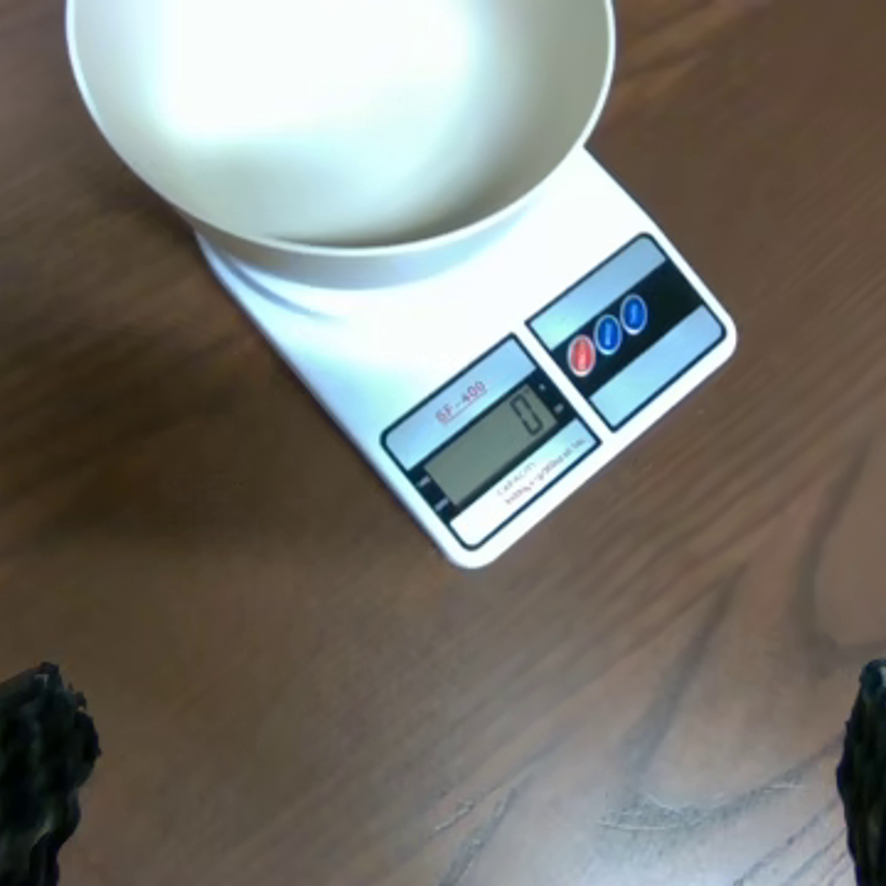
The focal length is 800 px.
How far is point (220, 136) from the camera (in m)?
0.29
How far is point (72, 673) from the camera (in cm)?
28.2
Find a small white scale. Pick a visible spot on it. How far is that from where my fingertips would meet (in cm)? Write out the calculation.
Where the fingertips would meet: at (465, 726), depth ≈ 9.5 cm
Small white scale: at (493, 372), depth ≈ 30.7 cm
Ahead = object depth - fingertip depth = 30.7 - 9.5 = 21.2 cm
Right of the fingertips ≈ 0.8 cm
Down from the fingertips ≈ -6.1 cm
Total distance = √(ahead² + right² + down²) = √(21.2² + 0.8² + (-6.1)²) = 22.1 cm
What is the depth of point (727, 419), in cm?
33.3
